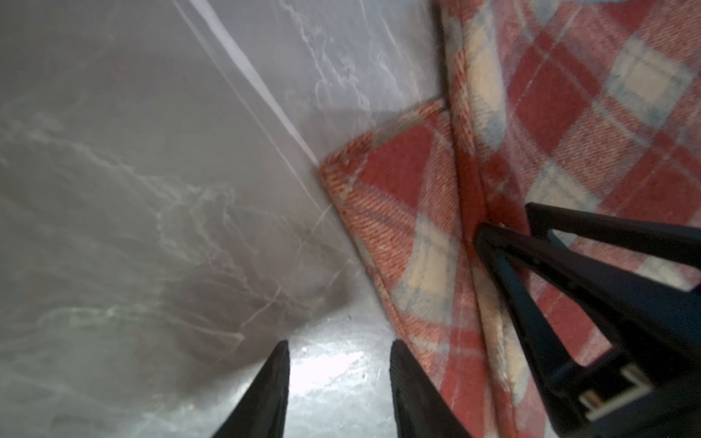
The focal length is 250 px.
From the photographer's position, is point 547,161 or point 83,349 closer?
point 83,349

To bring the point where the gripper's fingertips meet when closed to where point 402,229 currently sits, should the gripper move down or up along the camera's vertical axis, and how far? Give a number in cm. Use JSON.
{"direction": "up", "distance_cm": 4.5}

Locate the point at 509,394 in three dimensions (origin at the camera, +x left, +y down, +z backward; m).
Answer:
(-0.089, 0.089, -0.129)

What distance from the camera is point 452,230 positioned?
0.122 meters

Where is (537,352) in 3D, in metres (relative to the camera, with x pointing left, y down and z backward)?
(-0.079, 0.052, -0.098)

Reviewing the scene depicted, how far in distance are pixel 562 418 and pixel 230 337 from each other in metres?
0.125

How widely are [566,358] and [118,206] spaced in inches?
6.80

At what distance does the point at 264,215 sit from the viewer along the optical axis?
0.097 metres

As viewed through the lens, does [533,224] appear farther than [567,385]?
Yes

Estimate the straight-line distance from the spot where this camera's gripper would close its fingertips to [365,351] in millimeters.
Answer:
30

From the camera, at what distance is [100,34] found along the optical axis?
0.247 feet

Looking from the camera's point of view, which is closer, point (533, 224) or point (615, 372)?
point (615, 372)

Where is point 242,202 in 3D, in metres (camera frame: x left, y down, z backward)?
(0.038, -0.004, -0.094)

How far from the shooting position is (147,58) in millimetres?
80

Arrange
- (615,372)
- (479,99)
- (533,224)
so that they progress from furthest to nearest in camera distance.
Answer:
(533,224) → (479,99) → (615,372)

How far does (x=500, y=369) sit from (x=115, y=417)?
16.6 cm

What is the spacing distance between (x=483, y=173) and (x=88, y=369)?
16.6 cm

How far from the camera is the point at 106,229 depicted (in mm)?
79

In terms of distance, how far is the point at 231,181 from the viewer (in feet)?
0.301

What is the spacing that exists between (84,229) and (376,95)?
117 millimetres

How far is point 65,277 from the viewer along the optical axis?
0.076 m

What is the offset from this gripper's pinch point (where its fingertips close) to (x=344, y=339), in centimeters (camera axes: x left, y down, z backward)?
(-0.2, 0.3, -2.0)

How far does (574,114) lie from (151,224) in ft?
0.721

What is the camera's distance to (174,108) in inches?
3.30

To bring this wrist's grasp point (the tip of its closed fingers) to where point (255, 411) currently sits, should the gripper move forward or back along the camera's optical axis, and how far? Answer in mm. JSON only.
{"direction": "back", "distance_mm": 34}

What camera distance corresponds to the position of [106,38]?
0.076 m

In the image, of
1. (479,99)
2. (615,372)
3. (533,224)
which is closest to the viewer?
(615,372)
